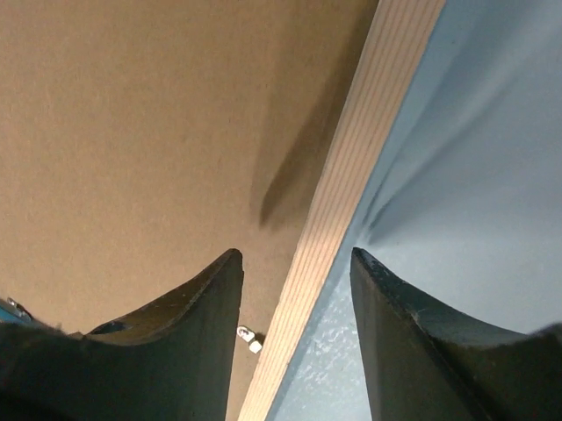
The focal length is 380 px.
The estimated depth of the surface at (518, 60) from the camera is 10.0 centimetres.
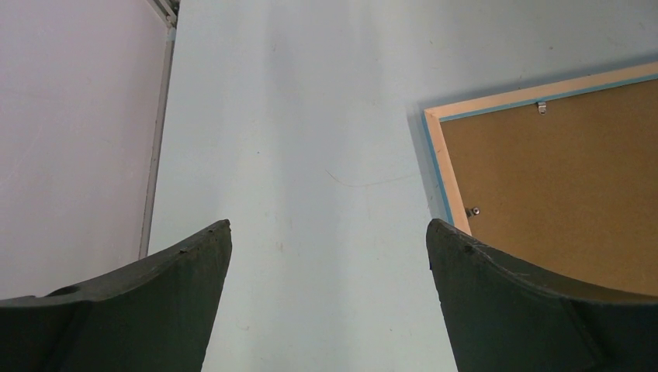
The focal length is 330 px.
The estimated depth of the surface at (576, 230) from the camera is 32.8 centimetres.
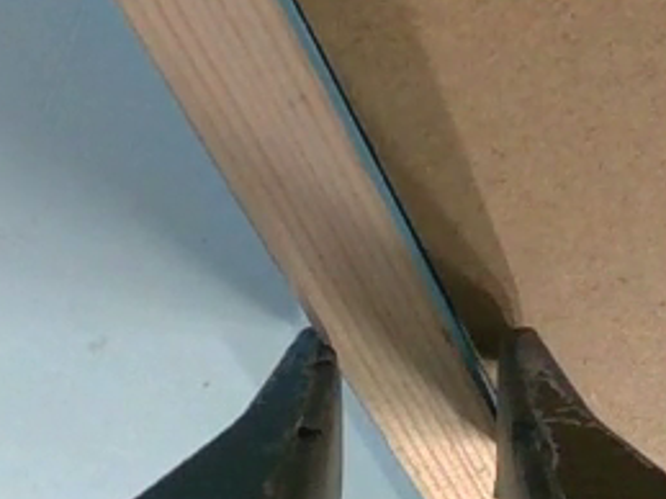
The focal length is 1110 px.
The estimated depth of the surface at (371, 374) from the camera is 14.4 centimetres.
